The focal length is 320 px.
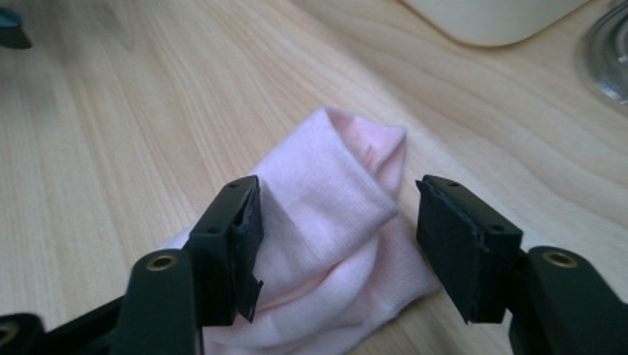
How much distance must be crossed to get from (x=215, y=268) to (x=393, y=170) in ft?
0.23

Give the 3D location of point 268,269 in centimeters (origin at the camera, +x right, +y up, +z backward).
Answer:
(-1.3, -2.6, -9.1)

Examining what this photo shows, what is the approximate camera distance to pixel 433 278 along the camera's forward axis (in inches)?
4.04

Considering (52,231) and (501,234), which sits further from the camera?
(52,231)

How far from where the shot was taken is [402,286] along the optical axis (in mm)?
103

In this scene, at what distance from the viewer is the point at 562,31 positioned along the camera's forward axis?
138mm

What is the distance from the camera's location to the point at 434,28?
0.15 m

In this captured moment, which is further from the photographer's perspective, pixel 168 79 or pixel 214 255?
pixel 168 79

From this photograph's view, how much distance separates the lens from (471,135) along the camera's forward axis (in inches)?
4.93

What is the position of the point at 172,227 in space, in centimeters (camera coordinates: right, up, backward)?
(-5.8, -2.1, -13.3)

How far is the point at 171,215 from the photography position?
0.445ft

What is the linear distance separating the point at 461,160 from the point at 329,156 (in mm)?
61

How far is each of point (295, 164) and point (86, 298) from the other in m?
0.10

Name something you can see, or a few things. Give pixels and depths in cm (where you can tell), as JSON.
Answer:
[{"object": "pink sock", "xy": [333, 222], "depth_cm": 9.4}, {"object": "white compartment tray", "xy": [490, 19], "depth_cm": 12.7}, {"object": "clear lid", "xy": [603, 67]}]

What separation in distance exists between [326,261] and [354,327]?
0.079ft

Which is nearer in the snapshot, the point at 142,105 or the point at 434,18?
the point at 434,18

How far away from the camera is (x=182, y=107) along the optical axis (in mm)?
163

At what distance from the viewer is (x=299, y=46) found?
0.547ft
